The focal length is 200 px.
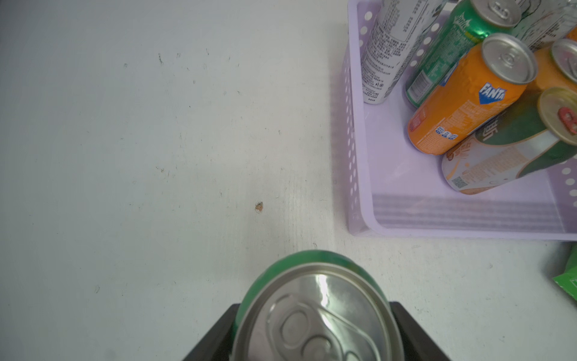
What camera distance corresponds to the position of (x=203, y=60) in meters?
0.284

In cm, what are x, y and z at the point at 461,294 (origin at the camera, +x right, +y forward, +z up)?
(18.2, 23.6, -11.0)

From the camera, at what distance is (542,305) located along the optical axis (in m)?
0.245

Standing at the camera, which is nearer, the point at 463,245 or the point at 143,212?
the point at 143,212

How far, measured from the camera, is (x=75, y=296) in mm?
192

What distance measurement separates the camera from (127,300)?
0.196 m

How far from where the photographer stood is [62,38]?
0.886 feet

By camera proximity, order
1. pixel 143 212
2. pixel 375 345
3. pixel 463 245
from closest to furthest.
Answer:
pixel 375 345
pixel 143 212
pixel 463 245

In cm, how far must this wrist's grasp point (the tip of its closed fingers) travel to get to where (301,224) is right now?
14.0

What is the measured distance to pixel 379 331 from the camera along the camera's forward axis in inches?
3.02

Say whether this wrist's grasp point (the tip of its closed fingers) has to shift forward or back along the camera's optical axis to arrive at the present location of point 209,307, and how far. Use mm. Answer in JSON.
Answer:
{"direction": "forward", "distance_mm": 106}

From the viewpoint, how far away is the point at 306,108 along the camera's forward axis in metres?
0.280

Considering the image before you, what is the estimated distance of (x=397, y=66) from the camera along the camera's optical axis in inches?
9.23

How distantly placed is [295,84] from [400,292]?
283mm

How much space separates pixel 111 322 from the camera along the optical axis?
0.621 feet

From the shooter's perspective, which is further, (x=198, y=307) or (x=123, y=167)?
(x=123, y=167)

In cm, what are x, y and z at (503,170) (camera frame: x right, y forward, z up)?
(20.2, 20.6, 2.2)

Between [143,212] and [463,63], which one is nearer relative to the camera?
[463,63]

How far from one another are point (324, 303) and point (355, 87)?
0.607ft

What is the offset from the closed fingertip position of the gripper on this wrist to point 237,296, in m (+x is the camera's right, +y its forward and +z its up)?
(-0.069, 0.112, -0.048)

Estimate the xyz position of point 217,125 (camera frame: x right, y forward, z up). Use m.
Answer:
(-0.112, 0.258, 0.080)

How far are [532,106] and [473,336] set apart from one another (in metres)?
0.227

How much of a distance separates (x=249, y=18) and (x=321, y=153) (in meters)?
0.242

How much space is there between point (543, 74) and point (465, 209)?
0.488 feet

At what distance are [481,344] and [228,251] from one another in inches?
11.58

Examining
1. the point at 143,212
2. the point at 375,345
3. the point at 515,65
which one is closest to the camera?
the point at 375,345

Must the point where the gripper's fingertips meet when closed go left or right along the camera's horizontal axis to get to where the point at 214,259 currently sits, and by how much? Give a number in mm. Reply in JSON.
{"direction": "left", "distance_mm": 96}
